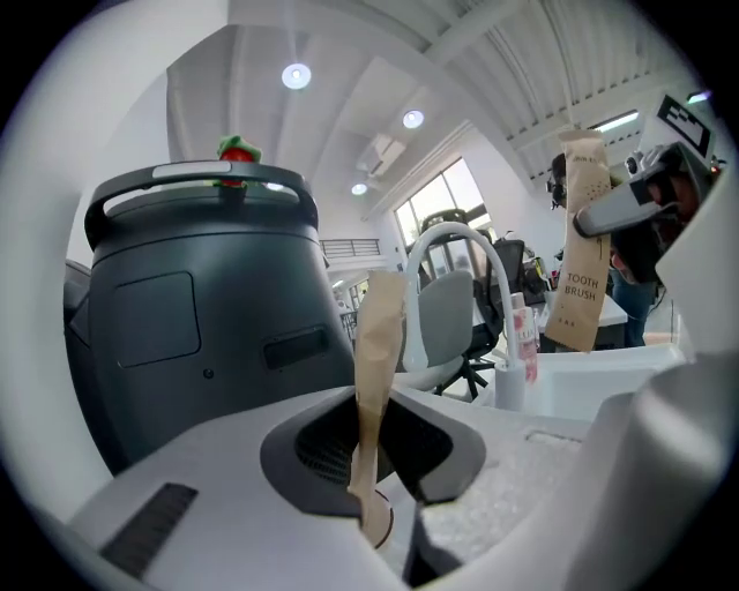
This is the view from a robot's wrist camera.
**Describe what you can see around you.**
I'm in a bright, high-ceilinged indoor space with round ceiling lights, a large window and office chairs in the background. My gripper is holding a brown paper packet, and another gripper on the right is holding a similar one. A large dark machine-like body with a handle-like bar on top stands on the left, and a white faucet and basin are on the right.

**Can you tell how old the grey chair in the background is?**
No, its age can't be told from the photo.

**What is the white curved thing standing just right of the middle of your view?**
It looks like a white gooseneck faucet beside a sink basin.

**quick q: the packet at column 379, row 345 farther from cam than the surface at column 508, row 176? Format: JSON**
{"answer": false}

